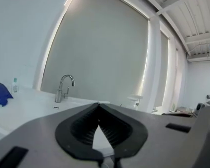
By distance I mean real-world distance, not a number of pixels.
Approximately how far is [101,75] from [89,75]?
0.164 metres

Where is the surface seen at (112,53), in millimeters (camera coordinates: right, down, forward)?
(120, -434, 1011)

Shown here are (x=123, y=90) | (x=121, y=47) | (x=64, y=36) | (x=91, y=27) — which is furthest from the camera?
(x=123, y=90)

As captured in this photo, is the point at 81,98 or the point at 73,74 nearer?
the point at 73,74

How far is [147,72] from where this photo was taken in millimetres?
1380

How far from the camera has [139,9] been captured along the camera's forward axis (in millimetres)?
1098

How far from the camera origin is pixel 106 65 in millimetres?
996

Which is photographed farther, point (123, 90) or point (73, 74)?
point (123, 90)

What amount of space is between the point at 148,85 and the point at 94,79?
1034 millimetres

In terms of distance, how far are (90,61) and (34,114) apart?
2.524 feet

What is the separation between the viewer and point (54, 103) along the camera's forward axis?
0.553 metres

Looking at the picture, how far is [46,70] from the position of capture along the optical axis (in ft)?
2.262

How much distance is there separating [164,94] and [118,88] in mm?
1697

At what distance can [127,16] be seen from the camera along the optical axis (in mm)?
1018

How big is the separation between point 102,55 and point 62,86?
64.5cm

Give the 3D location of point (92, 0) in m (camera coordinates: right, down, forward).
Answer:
(-0.160, -1.265, 0.715)

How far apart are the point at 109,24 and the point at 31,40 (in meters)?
1.047

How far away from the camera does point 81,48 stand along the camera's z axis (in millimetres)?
810

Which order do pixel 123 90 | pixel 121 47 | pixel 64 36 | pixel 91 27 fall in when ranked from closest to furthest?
pixel 64 36 < pixel 91 27 < pixel 121 47 < pixel 123 90

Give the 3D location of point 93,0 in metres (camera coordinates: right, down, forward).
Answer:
(-0.153, -1.269, 0.718)

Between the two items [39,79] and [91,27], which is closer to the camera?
[39,79]

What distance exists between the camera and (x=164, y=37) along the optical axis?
1.700 metres

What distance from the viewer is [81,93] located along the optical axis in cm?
91.3
